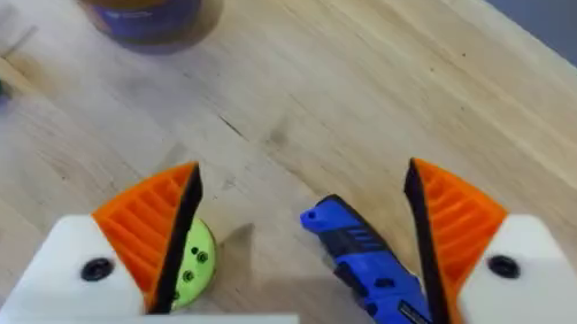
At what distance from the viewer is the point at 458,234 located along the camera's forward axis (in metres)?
0.14

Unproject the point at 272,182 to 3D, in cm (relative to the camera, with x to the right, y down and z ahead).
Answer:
(-1.5, 2.0, 41.4)

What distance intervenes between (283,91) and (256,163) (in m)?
0.09

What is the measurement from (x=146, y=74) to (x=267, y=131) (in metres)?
0.14

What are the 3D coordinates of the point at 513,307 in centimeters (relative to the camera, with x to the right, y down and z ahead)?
(5.7, 3.7, 10.6)

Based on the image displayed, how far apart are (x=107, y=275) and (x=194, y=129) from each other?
31.2 centimetres

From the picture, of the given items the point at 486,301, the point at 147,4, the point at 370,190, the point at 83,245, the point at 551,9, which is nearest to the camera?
the point at 486,301

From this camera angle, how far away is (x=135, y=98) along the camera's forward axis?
0.43 meters

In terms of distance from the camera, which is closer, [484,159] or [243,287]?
[243,287]

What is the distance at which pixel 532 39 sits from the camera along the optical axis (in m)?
0.49

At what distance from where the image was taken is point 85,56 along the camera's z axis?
0.43 m

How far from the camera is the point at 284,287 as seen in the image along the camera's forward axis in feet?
1.27

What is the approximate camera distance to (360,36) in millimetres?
473

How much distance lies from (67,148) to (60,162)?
0.57 inches

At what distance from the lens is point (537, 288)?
11.1 cm

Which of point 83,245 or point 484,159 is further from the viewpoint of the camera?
point 484,159

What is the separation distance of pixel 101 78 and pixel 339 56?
0.25 meters

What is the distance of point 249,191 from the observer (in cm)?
40.9

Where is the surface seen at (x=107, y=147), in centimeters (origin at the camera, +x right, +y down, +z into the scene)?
(-17.5, -1.4, 41.0)

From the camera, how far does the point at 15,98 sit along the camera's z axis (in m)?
0.42

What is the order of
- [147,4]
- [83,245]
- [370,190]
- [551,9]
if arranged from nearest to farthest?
1. [83,245]
2. [147,4]
3. [370,190]
4. [551,9]

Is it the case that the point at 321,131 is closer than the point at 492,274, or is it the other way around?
the point at 492,274

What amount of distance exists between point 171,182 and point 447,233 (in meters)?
0.10
